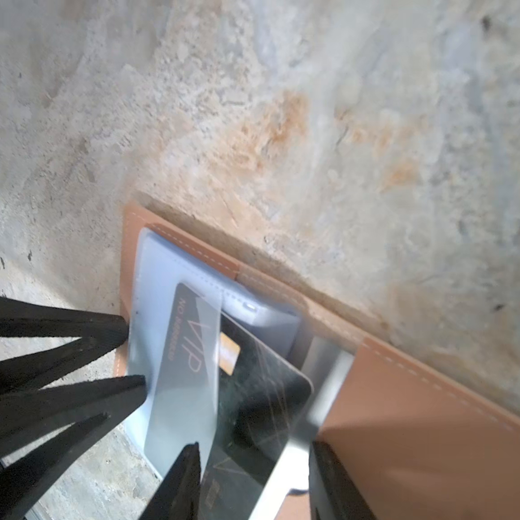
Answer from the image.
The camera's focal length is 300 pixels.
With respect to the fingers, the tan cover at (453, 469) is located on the right.
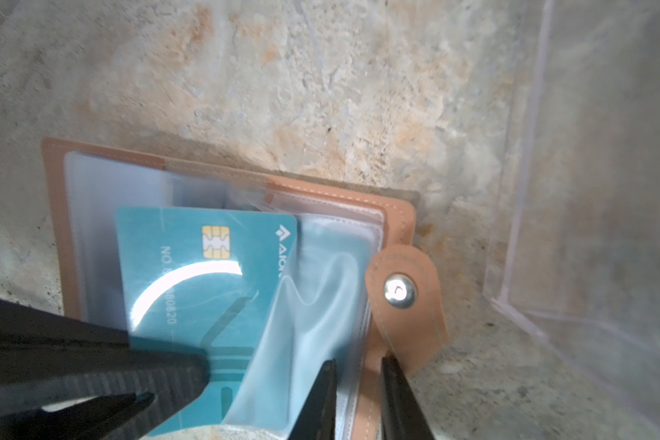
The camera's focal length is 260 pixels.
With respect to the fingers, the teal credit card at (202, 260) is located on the left.
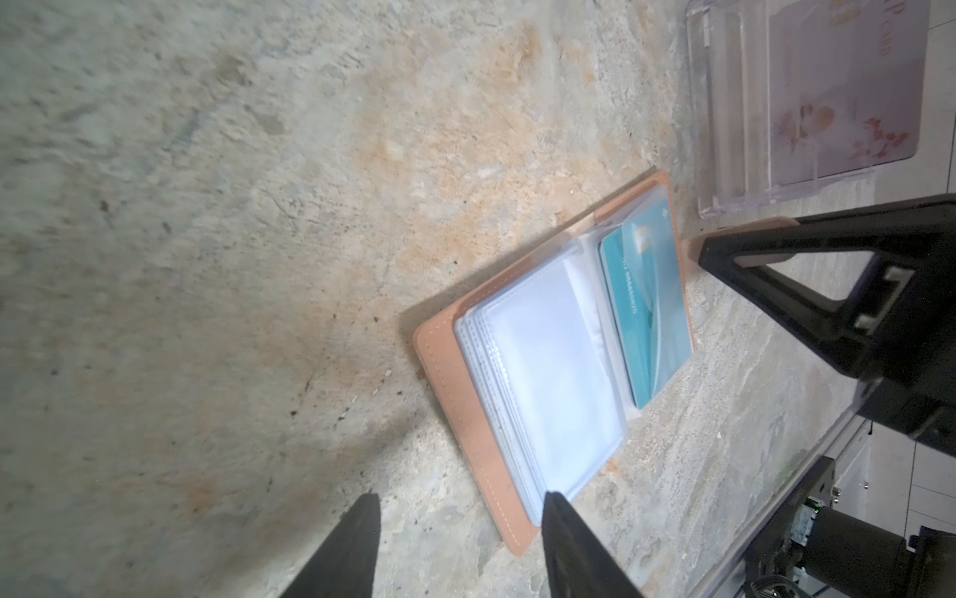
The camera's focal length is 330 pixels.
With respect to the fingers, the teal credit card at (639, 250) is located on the right.
